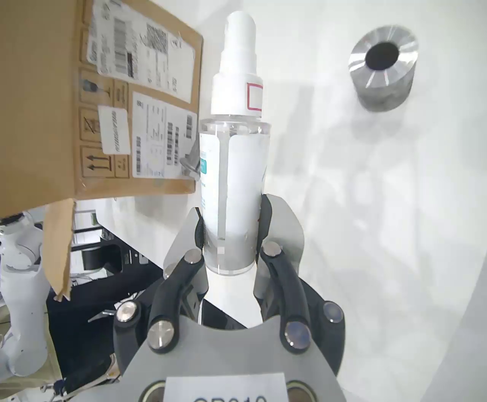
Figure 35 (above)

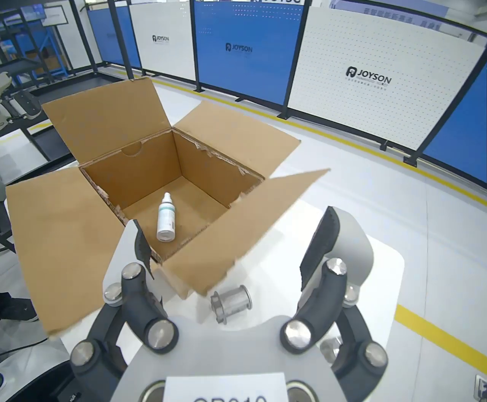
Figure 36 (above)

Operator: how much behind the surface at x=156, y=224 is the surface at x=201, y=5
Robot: about 1583 mm
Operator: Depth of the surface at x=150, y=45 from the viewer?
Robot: about 2768 mm
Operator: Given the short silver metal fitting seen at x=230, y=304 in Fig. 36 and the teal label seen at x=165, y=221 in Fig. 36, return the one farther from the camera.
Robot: the teal label
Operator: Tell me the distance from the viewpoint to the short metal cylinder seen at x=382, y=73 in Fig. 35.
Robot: about 108 mm
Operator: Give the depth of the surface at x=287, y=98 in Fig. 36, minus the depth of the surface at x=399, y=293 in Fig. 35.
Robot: 2030 mm
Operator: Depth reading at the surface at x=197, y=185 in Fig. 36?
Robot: about 544 mm
